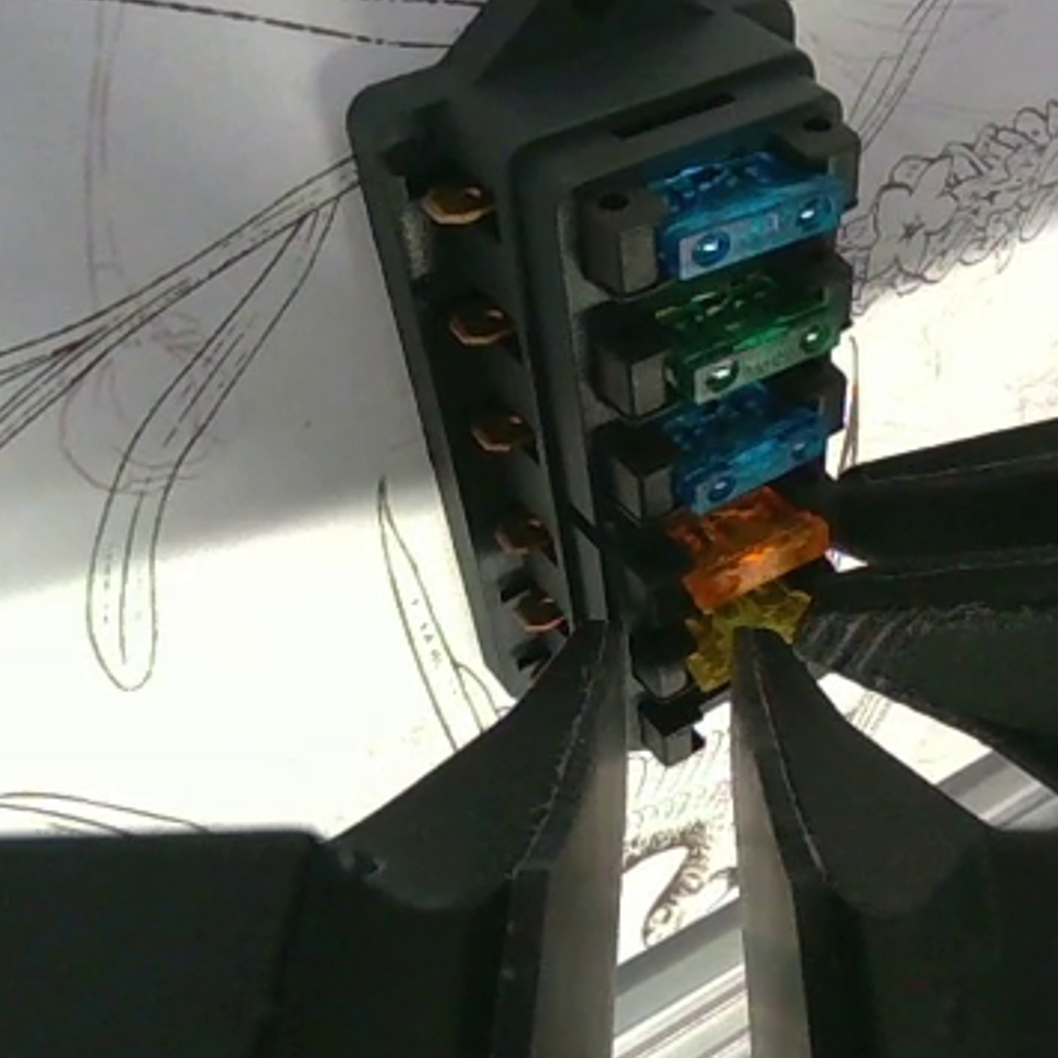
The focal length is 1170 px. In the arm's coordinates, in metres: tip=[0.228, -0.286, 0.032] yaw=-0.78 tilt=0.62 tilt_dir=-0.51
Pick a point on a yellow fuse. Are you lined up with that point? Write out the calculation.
Yellow fuse: pixel (773, 606)
Spot straight below the gripper: (644, 645)
Gap right in the image ≈ 0.015 m
Gap up in the image ≈ 0.003 m
Image right, in the arm's axes = (cos(yaw), sin(yaw)) = (cos(-0.78), sin(-0.78)) = (0.711, -0.703)
Image up, in the arm's axes = (-sin(yaw), cos(yaw)) = (0.703, 0.711)
Move = gap right · image right + gap up · image up = 0.015 · (0.711, -0.703) + 0.003 · (0.703, 0.711) = (0.013, -0.008) m
Goal = tip + move = (0.228, -0.286) + (0.013, -0.008) = (0.241, -0.294) m
Length of the move = √(0.013² + (-0.008)²) = 0.015 m
Lined up (within 0.02 m)? 0.015 < 0.02, so yes
